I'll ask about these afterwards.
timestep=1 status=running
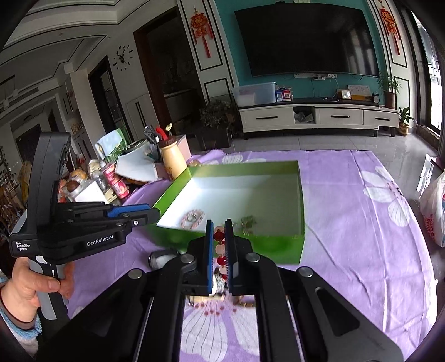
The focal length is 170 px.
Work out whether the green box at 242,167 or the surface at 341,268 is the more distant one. the green box at 242,167
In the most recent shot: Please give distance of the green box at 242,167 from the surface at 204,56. ~211.1 cm
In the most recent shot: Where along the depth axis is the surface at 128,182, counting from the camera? ~60.6 cm
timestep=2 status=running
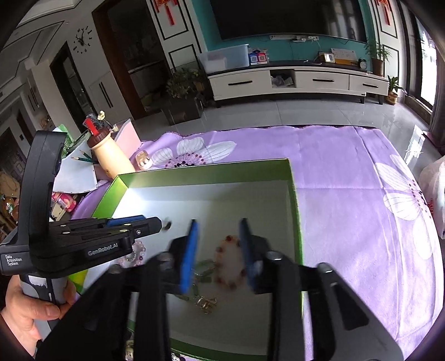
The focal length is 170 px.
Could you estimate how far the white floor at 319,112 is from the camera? ~125.0 cm
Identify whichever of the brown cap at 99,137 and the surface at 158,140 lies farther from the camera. the surface at 158,140
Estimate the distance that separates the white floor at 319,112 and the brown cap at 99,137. ~158.2 cm
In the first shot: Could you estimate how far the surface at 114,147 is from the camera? ~65.0 cm
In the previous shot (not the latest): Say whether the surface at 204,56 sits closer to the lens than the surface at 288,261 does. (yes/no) no
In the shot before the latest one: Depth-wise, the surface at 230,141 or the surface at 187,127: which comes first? the surface at 230,141
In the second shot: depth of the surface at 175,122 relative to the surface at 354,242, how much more ~156.1 cm
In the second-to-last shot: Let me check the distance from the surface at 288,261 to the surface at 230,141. ~183.0 cm
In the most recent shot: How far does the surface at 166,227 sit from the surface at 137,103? ~275.6 cm
